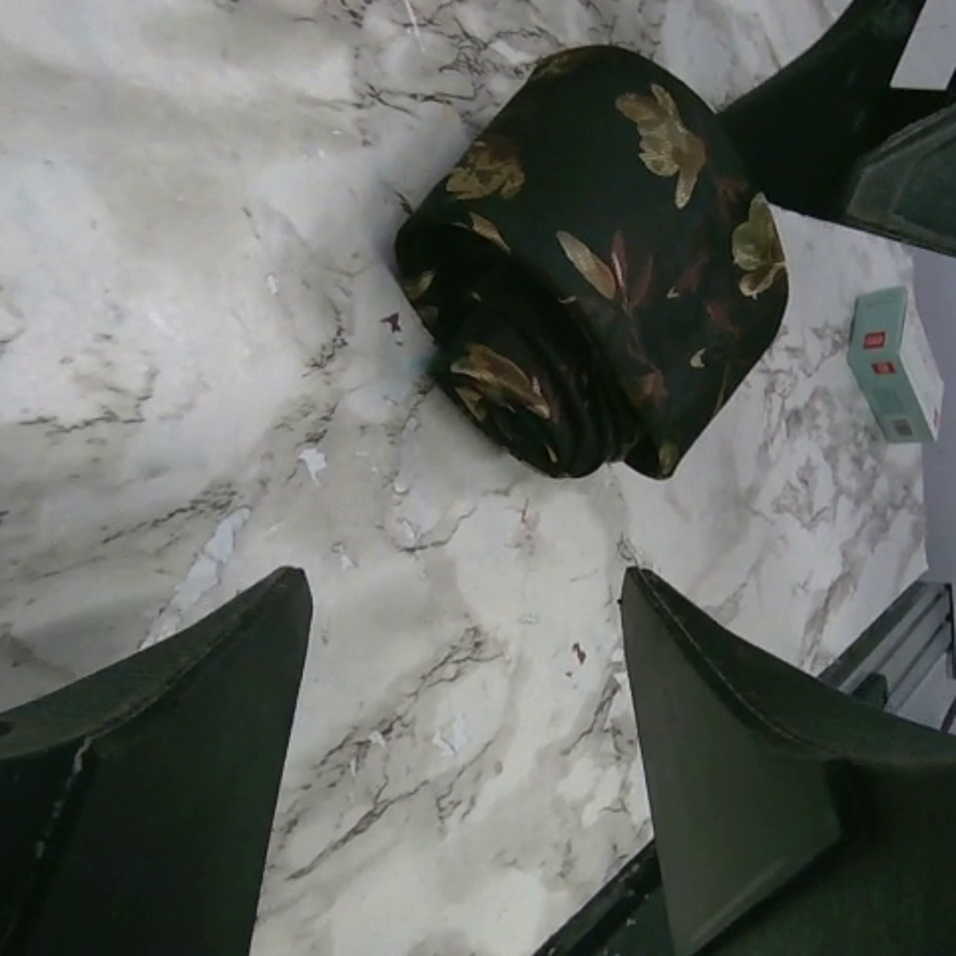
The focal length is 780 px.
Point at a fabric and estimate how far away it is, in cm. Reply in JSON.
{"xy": [594, 263], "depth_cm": 18.5}
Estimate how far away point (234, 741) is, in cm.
10.5
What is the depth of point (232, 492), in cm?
17.9
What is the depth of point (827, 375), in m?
0.49
